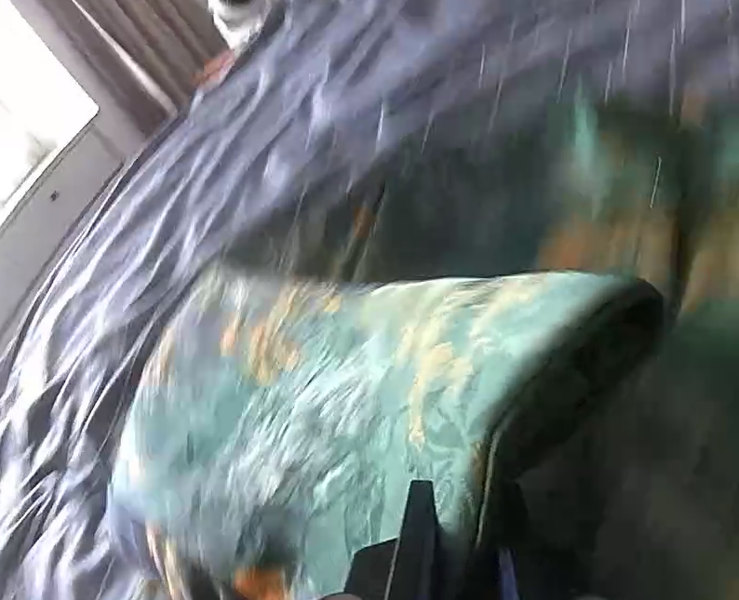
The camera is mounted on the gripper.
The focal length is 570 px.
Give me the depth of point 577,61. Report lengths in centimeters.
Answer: Roughly 42.2 cm from the viewpoint.
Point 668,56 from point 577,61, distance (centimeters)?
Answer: It comes to 7.8 cm.
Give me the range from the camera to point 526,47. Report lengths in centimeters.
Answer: Estimated at 48.1 cm.
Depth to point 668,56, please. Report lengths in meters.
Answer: I'd estimate 0.370 m.
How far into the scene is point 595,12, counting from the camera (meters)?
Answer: Somewhere near 0.483 m.
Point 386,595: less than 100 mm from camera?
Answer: Yes
